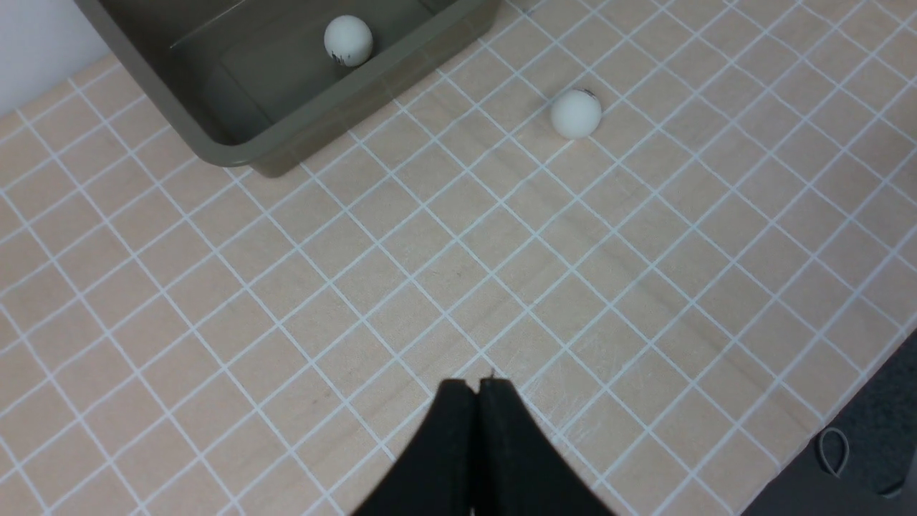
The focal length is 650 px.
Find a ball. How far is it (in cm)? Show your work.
Location: (577, 108)
Opposite edges: (557, 132), (594, 95)
Size in the image = √((594 - 557)² + (132 - 95)²) = 52 px
Physical size ≈ 3.9 cm
Distance from the camera = focal length × physical size / size in the image = 650 × 3.9 / 52 = 48.8 cm
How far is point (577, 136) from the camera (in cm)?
51.6
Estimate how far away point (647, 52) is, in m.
0.564
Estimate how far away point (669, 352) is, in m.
0.470
